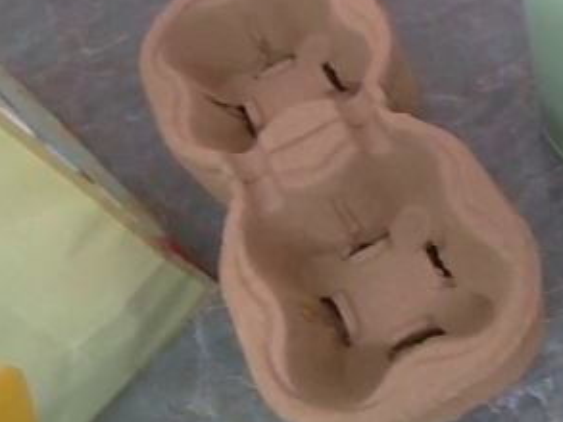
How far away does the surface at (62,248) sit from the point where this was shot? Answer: 290 mm from the camera.
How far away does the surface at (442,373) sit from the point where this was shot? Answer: 238 mm from the camera.
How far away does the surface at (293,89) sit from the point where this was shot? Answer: 355 mm from the camera.
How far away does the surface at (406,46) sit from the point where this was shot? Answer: 394 mm from the camera.
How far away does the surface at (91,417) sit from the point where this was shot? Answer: 364 mm from the camera.
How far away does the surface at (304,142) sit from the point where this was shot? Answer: 288 mm from the camera.
